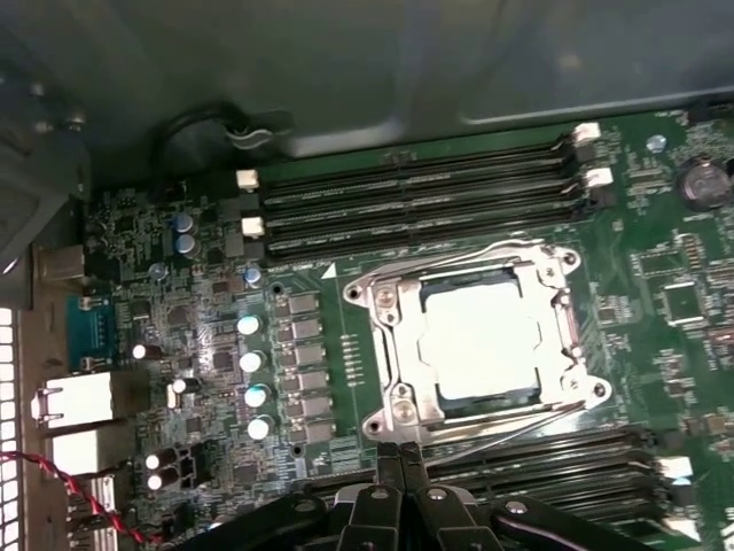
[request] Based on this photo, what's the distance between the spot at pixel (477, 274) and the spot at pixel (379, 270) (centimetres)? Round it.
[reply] 4 centimetres.
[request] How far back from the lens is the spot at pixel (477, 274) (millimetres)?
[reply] 190 millimetres.
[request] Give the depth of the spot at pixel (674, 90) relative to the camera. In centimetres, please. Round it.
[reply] 20 centimetres.
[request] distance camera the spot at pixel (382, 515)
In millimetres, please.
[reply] 101 millimetres.
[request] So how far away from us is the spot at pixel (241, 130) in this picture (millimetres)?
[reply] 179 millimetres.
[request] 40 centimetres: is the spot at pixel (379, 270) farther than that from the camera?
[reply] Nope.
